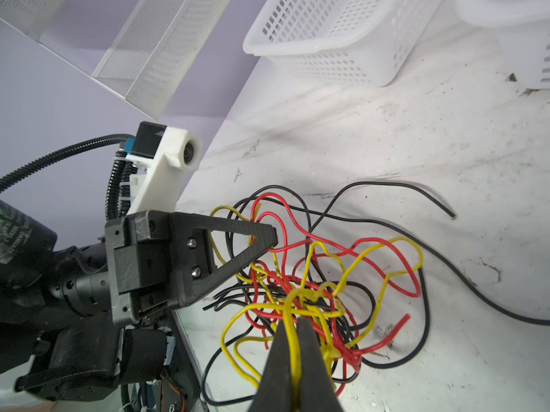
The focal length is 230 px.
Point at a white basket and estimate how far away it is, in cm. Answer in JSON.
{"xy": [332, 40], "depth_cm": 22.5}
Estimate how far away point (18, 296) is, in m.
0.15
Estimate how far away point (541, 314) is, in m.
0.15
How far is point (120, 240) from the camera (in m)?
0.15
